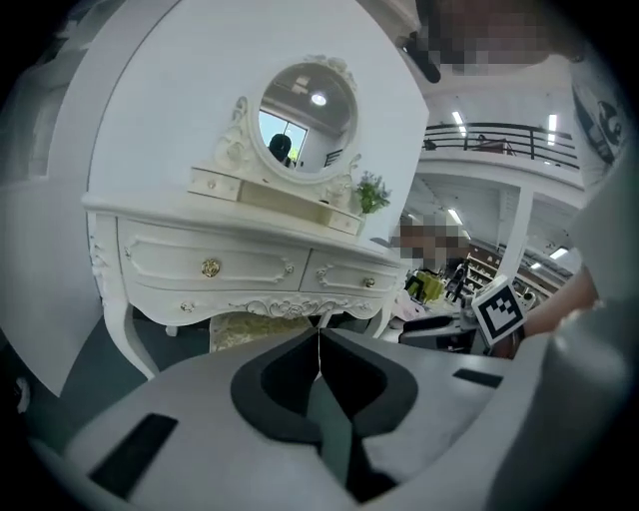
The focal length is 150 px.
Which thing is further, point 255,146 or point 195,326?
point 195,326

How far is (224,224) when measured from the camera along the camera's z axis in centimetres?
21.9

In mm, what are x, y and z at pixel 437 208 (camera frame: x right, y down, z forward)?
(3979, -1599, 4166)

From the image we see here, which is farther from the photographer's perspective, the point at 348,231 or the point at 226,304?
the point at 348,231

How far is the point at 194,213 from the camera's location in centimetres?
19.2

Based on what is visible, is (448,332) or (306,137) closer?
(448,332)

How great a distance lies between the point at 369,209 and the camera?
0.793 meters

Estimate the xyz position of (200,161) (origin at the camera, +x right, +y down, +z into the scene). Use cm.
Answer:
(-44.7, -35.8, 42.8)

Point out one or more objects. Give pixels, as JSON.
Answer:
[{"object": "balcony railing", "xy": [499, 133]}]

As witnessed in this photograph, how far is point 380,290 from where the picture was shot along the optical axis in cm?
49.2

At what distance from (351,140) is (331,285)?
0.734 metres

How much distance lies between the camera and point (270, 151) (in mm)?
537

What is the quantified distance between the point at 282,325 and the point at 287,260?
10.82 inches

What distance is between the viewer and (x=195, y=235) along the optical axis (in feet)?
0.681

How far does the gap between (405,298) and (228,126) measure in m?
1.238

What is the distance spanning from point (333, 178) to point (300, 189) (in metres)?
0.186

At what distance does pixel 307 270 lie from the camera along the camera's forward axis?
36.0 cm

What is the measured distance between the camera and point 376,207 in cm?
78.0
